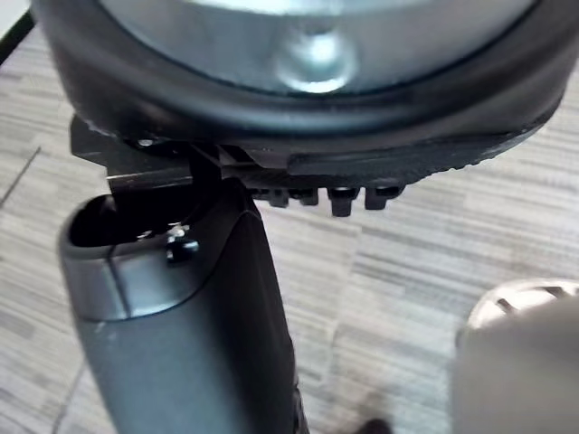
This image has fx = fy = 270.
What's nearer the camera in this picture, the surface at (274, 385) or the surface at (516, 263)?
the surface at (274, 385)
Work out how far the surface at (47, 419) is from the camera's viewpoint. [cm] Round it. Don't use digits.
fifty-one centimetres
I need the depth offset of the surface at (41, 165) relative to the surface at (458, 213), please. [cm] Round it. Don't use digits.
twelve centimetres
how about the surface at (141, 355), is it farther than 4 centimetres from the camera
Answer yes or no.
yes
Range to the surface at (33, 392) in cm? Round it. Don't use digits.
fifty-three centimetres
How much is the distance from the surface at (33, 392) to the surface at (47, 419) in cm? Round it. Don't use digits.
six centimetres
